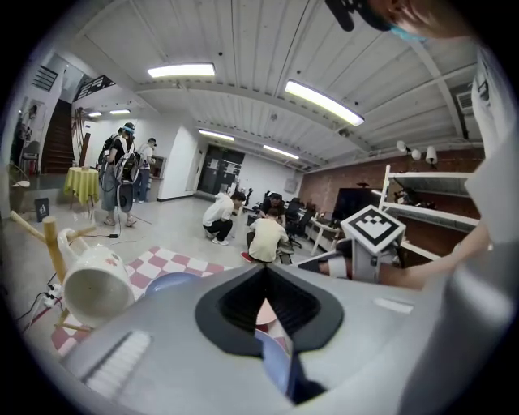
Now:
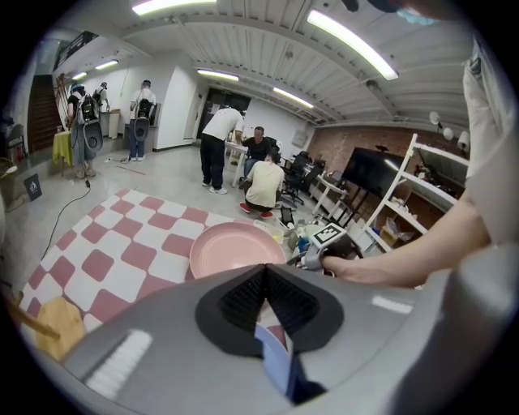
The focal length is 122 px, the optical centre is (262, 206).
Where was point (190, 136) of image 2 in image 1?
[191, 188]
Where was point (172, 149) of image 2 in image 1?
[175, 200]
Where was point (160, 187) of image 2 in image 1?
[165, 237]
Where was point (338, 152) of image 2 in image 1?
[326, 194]
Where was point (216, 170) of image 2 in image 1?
[219, 223]
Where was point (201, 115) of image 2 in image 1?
[201, 169]
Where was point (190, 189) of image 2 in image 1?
[194, 240]
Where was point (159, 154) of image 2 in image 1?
[163, 204]
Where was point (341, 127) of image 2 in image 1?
[325, 171]
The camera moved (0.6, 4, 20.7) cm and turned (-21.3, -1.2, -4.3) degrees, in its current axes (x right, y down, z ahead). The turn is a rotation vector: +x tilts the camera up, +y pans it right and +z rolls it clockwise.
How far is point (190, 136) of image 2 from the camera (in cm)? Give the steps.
Match in image 1: (191, 188)
Lens distortion: too large to triangulate
Estimated depth ≈ 406.0 cm
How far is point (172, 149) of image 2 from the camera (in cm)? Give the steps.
Match in image 1: (175, 200)
Lens distortion: too large to triangulate
Estimated depth ≈ 319.9 cm
